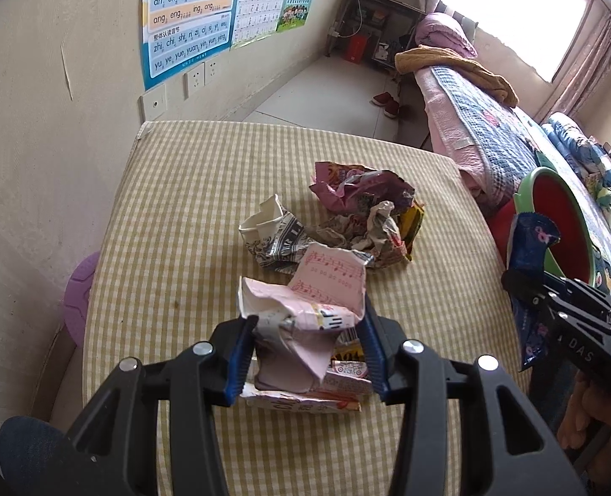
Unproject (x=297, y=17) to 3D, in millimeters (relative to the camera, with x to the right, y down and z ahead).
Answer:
(-46, -1211, 968)

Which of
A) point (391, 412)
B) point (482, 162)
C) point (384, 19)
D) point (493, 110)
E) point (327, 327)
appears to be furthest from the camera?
point (384, 19)

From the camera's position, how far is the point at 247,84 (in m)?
0.950

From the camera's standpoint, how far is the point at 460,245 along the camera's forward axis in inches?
12.96

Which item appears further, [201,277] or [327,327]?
[201,277]

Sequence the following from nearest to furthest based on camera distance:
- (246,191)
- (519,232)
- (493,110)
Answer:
(519,232) → (246,191) → (493,110)

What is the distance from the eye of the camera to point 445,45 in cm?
127.2

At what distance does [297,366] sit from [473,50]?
2348 mm

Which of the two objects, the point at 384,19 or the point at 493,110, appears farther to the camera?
the point at 384,19

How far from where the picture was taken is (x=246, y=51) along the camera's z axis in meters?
0.774

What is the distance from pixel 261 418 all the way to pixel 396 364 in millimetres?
162

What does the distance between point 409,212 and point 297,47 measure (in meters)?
1.506

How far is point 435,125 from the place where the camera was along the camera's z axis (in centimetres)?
66.6

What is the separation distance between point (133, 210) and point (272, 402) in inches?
9.43

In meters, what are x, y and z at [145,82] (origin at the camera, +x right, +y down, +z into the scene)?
(-0.383, -0.382, 0.434)

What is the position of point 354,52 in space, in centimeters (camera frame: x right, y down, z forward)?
(43.1, -172.8, 179.4)

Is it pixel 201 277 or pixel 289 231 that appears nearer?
pixel 201 277

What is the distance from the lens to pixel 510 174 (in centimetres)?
40.1

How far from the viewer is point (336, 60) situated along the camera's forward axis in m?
1.791

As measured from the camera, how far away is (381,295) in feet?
0.858

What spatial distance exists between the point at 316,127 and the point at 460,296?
1.103m

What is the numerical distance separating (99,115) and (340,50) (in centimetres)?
227.5

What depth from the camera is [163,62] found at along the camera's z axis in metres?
0.447
